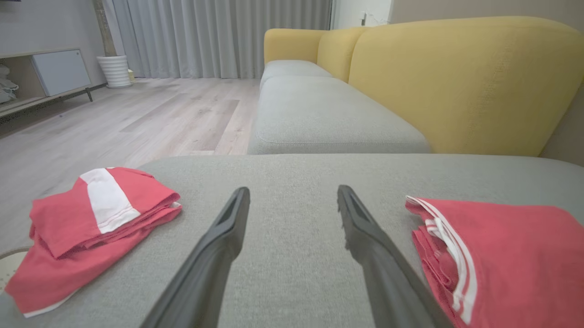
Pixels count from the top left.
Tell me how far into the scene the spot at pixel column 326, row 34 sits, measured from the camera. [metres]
2.247 metres
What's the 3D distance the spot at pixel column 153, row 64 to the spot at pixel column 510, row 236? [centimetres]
434.0 centimetres
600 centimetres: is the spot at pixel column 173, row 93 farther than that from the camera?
nope
